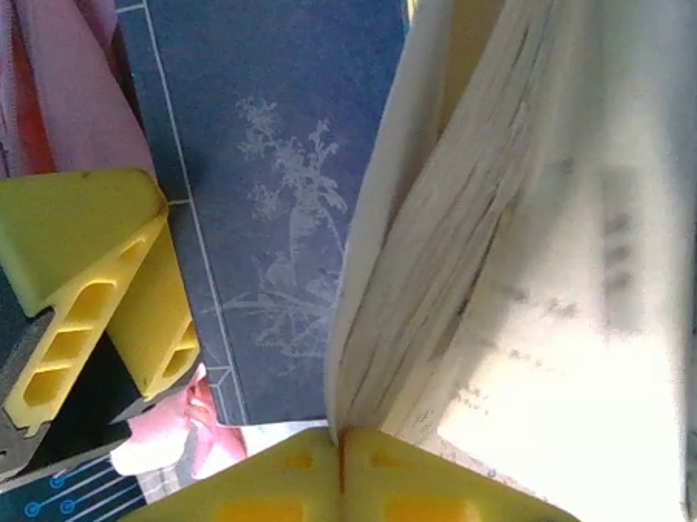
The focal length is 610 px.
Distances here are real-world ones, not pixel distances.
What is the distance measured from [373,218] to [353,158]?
3.9 cm

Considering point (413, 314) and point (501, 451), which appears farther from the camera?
point (501, 451)

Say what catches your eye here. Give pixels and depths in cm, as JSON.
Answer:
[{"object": "fanned pages", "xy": [533, 215], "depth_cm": 11.7}]

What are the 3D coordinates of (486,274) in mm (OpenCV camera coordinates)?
(29, 3, 129)

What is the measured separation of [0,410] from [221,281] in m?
0.057

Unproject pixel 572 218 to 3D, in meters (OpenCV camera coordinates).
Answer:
(0.042, -0.008, 0.113)

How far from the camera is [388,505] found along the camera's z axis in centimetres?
7.1

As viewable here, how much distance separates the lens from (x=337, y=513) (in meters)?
0.067

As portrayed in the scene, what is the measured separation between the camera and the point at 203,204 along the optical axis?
0.486 feet

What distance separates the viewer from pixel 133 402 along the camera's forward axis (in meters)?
0.182

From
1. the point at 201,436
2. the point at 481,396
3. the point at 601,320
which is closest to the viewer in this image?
the point at 601,320

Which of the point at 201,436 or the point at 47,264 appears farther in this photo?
the point at 201,436

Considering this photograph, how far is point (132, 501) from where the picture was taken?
862 millimetres

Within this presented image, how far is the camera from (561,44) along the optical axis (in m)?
0.100

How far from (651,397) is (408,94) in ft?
0.240

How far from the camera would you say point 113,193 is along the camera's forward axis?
0.450 feet

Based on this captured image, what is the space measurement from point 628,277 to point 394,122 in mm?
51

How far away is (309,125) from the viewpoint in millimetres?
135
